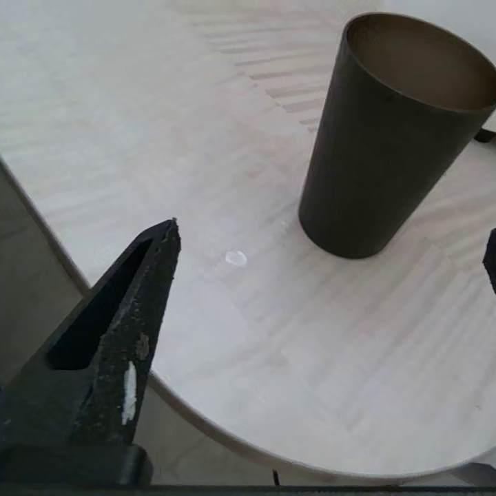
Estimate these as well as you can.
If the gripper fingers can only open to 3 centimeters, is the dark tapered cup too wide to fit between them?
a: No
b: Yes
b
Must the dark tapered cup go left or right to be in the horizontal centre of the picture?
a: left
b: right
a
